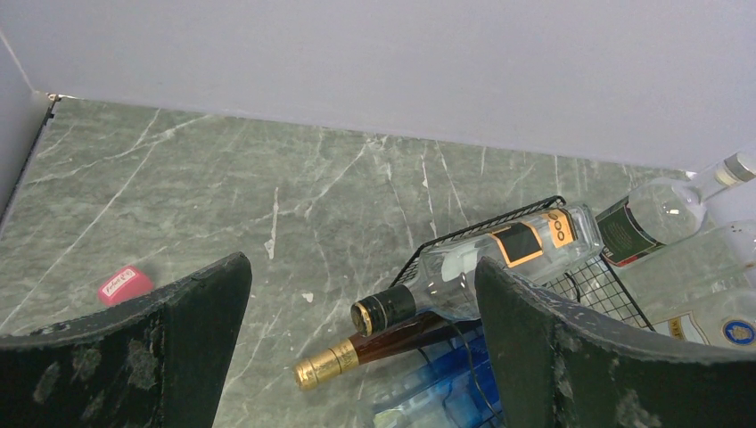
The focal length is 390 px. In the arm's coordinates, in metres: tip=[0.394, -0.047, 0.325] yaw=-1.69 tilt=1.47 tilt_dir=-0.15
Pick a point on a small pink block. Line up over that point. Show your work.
Small pink block: at (129, 284)
Going straight down, the gripper lands at: (294, 381)
Error right in the image ≈ -0.167 m
Error up in the image ≈ 0.077 m
Image right, in the arm's axes = (cos(yaw), sin(yaw)) = (cos(-1.69), sin(-1.69)) = (-0.119, -0.993)
Image up, in the arm's axes = (-sin(yaw), cos(yaw)) = (0.993, -0.119)
Move = error right × image right + error up × image up = -0.167 × (-0.119, -0.993) + 0.077 × (0.993, -0.119) = (0.096, 0.157) m
New position = tip + move = (0.394, -0.047) + (0.096, 0.157) = (0.490, 0.110) m
Length of the move = √(0.096² + 0.157²) = 0.184 m
Lined up before the move (within 0.02 m)? 0.184 ≥ 0.02, so no
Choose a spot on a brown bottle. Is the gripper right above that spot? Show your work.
Brown bottle: at (426, 330)
Going straight down, the gripper lands at: (294, 381)
Error right in the image ≈ 0.132 m
Error up in the image ≈ 0.056 m
Image right, in the arm's axes = (cos(yaw), sin(yaw)) = (cos(-1.69), sin(-1.69)) = (-0.119, -0.993)
Image up, in the arm's axes = (-sin(yaw), cos(yaw)) = (0.993, -0.119)
Move = error right × image right + error up × image up = 0.132 × (-0.119, -0.993) + 0.056 × (0.993, -0.119) = (0.040, -0.138) m
New position = tip + move = (0.394, -0.047) + (0.040, -0.138) = (0.434, -0.185) m
Length of the move = √(0.040² + (-0.138)²) = 0.144 m
Lined up (within 0.02 m)? 0.144 ≥ 0.02, so no
